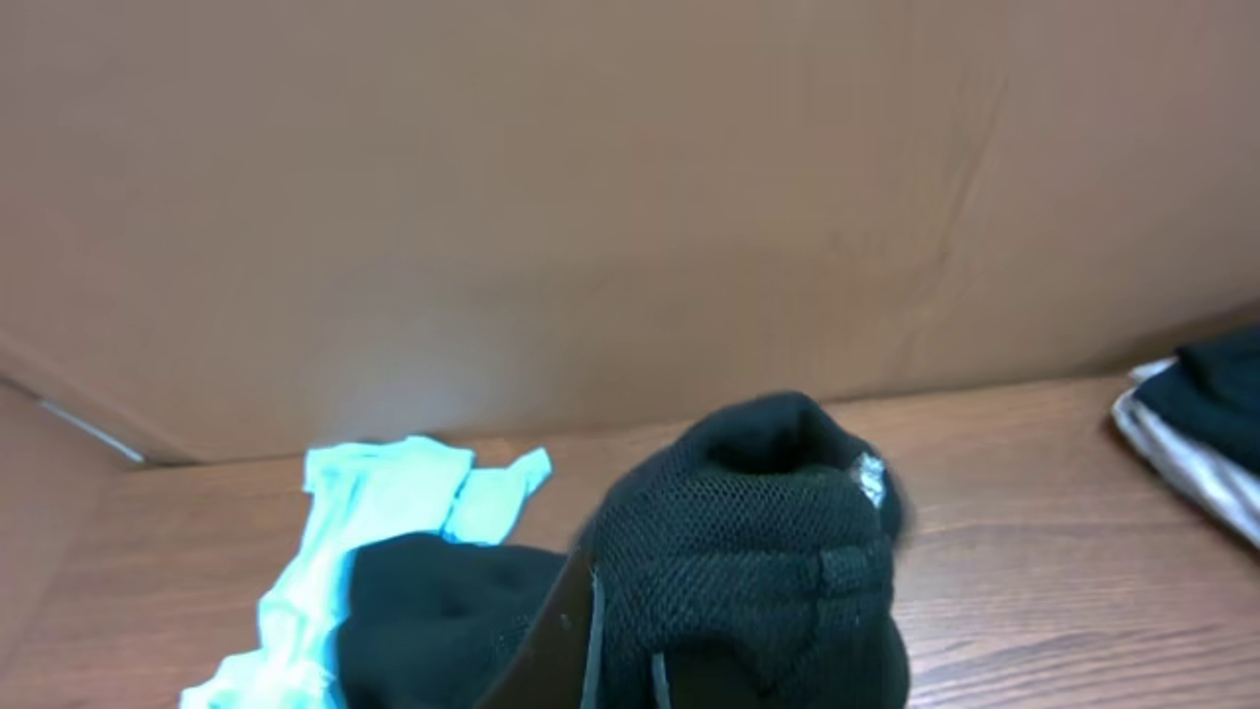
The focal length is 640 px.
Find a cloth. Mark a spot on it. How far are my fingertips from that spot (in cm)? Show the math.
Where the fingertips would meet: at (626, 582), depth: about 9.5 cm
Cloth: at (1205, 475), depth: about 54.7 cm
Ahead = object depth - fingertip depth = 54.7 - 9.5 = 45.2 cm
Right of the fingertips: about 49.6 cm
Down from the fingertips: about 7.0 cm
Distance = sqrt(ahead^2 + right^2 + down^2) = sqrt(45.2^2 + 49.6^2 + 7.0^2) = 67.5 cm
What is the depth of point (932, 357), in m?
0.657
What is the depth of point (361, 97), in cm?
38.2
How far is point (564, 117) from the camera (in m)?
0.402
